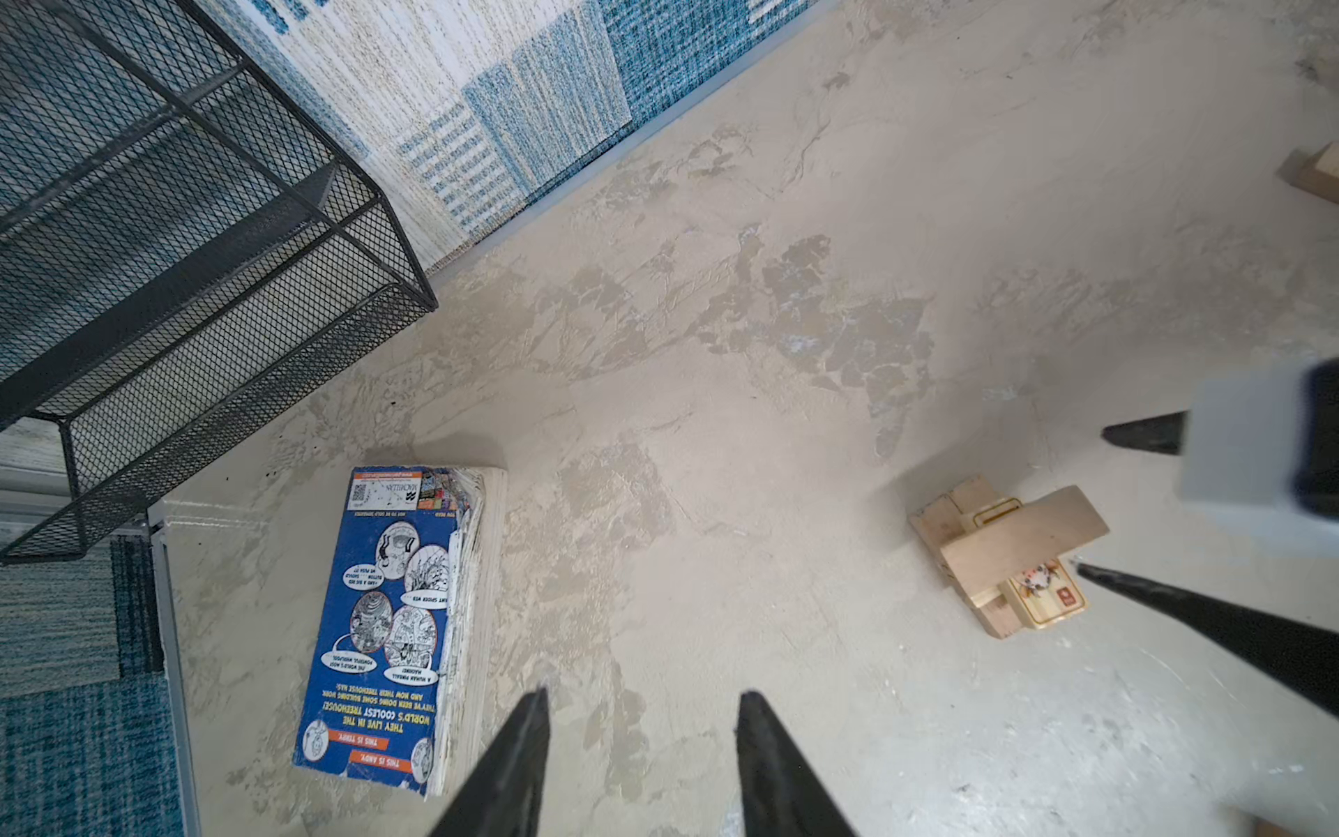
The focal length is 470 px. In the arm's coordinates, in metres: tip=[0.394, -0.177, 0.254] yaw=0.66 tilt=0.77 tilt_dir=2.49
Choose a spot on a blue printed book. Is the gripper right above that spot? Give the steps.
Blue printed book: at (384, 630)
Where the gripper would land: (724, 581)
Gap right in the picture: about -0.237 m
Gap up in the picture: about -0.030 m
Picture right, in the arm's axes = (cos(yaw), sin(yaw)) = (cos(0.66), sin(0.66)) = (0.790, 0.613)
Picture up, in the arm's axes = (-sin(yaw), cos(yaw)) = (-0.613, 0.790)
Move = gap right * picture right + gap up * picture up = -0.237 * (0.790, 0.613) + (-0.030) * (-0.613, 0.790) = (-0.169, -0.169) m
Target = tip + move = (0.394, -0.177) + (-0.169, -0.169) = (0.225, -0.346) m
Length of the move = sqrt((-0.169)^2 + (-0.169)^2) = 0.239 m
Lined up (within 0.02 m)? 0.239 >= 0.02, so no
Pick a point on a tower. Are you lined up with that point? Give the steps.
Tower: at (1006, 555)
Where the gripper would land: (724, 581)
Gap right in the picture: about 0.147 m
Gap up in the picture: about 0.018 m
Picture right, in the arm's axes = (cos(yaw), sin(yaw)) = (cos(0.66), sin(0.66)) = (0.790, 0.613)
Picture up, in the arm's axes = (-sin(yaw), cos(yaw)) = (-0.613, 0.790)
Move = gap right * picture right + gap up * picture up = 0.147 * (0.790, 0.613) + 0.018 * (-0.613, 0.790) = (0.105, 0.104) m
Target = tip + move = (0.394, -0.177) + (0.105, 0.104) = (0.499, -0.073) m
Length of the move = sqrt(0.105^2 + 0.104^2) = 0.148 m
Lined up (within 0.02 m)? 0.148 >= 0.02, so no
